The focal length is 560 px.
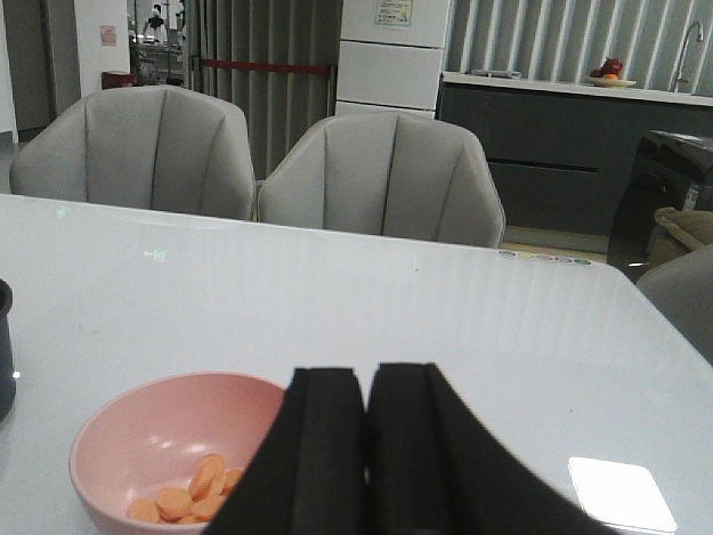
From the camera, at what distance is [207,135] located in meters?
1.168

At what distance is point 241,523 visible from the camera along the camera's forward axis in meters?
0.070

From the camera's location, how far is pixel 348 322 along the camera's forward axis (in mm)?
608

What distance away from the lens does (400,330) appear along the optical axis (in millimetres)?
602

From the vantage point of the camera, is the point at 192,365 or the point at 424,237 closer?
the point at 192,365

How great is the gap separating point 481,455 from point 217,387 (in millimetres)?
327

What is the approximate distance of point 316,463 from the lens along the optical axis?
3.26 inches

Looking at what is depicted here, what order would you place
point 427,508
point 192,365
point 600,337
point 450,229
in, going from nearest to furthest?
1. point 427,508
2. point 192,365
3. point 600,337
4. point 450,229

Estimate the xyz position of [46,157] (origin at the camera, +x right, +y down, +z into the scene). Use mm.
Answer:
(-620, -219, 1124)

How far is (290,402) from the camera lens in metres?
0.099

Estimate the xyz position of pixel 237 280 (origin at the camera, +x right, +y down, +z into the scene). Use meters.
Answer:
(-0.145, 0.015, 0.684)

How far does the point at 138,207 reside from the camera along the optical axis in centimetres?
121.8

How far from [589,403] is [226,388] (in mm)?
322

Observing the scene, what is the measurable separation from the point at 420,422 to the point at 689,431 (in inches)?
18.94

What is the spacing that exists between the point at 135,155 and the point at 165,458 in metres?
0.976

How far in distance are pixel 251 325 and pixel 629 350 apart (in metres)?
0.402

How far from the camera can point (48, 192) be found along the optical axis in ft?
3.724

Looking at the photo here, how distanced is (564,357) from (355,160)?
2.298ft

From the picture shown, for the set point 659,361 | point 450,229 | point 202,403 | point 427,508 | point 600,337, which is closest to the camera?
point 427,508

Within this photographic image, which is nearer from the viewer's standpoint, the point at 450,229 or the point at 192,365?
the point at 192,365

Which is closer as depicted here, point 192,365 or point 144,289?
point 192,365

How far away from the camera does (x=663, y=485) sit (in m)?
0.414

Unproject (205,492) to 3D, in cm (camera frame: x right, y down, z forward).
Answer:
(-9.0, 13.5, 34.2)
